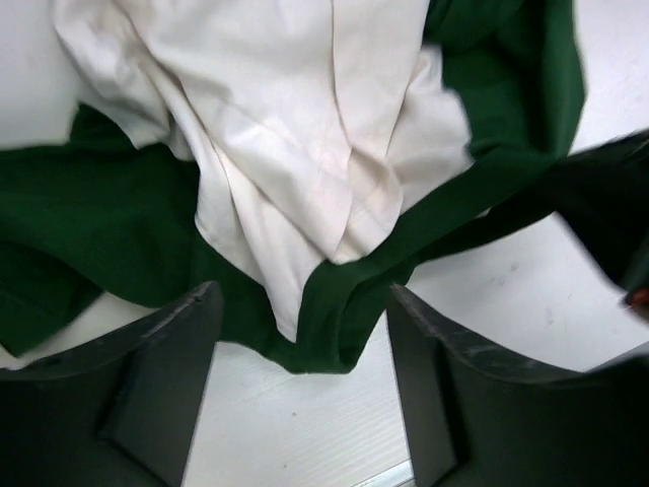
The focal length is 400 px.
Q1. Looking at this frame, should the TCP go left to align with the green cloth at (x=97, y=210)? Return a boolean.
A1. True

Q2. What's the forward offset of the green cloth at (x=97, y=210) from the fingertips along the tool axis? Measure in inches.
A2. Along where the gripper points, the separation between its tips and the green cloth at (x=97, y=210) is 3.4 inches.

